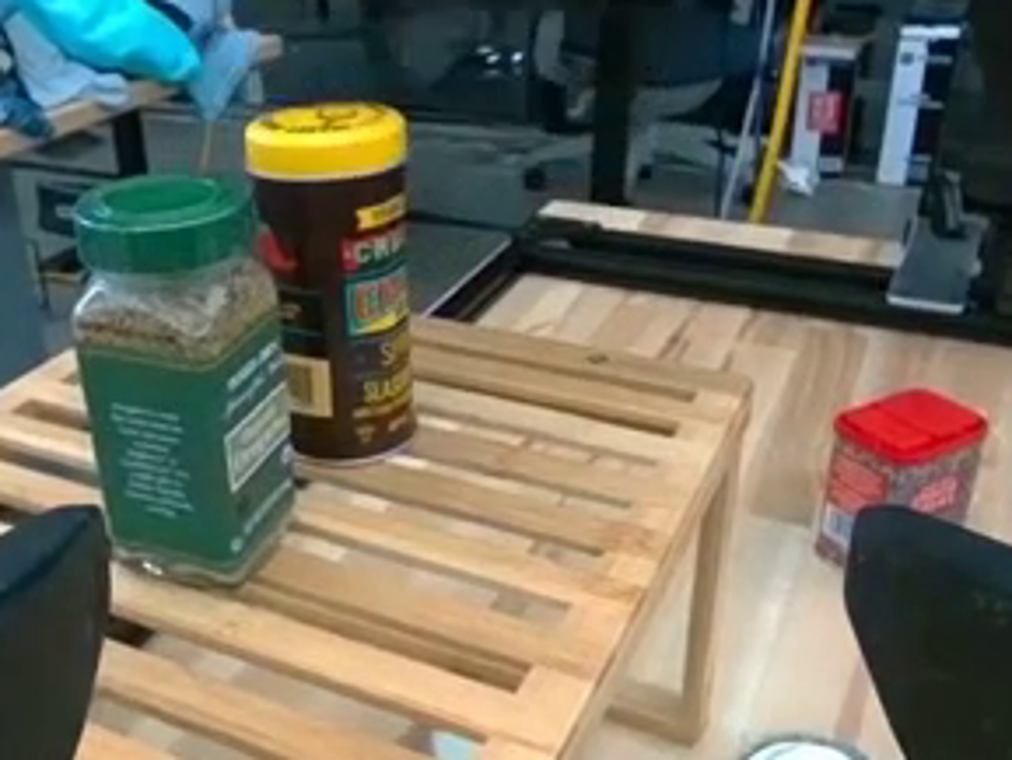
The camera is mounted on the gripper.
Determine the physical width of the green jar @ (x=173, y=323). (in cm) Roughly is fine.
5
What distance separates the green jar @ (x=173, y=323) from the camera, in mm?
282
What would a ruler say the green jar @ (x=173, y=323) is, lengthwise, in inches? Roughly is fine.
4
